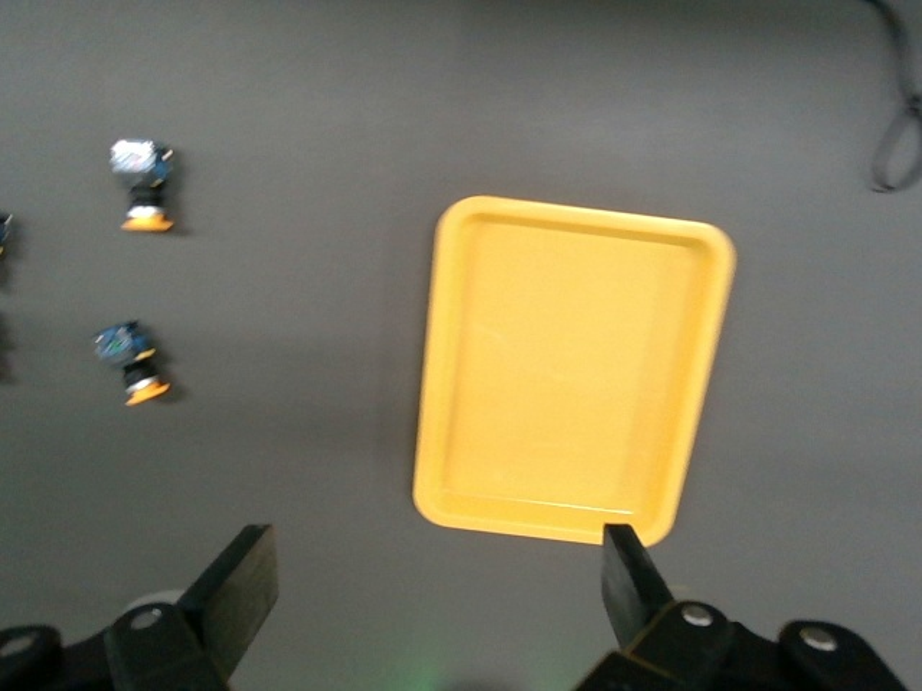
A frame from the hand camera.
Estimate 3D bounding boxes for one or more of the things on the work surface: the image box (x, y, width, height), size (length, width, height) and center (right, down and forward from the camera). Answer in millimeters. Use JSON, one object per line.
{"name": "small toy figure", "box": [109, 140, 64, 92], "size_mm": [76, 46, 28], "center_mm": [-289, -148, 518]}
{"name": "small toy figure", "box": [95, 321, 75, 85], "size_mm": [79, 44, 30], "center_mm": [-328, 15, 562]}

